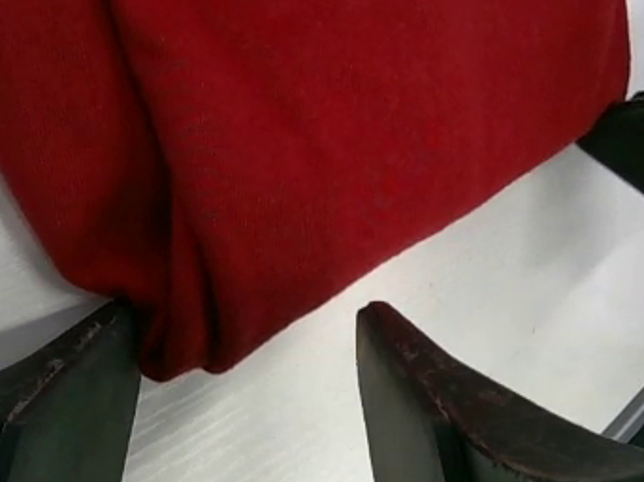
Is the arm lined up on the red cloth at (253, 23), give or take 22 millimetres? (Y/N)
N.
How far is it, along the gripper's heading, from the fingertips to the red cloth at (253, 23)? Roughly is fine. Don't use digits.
Forty-two millimetres.
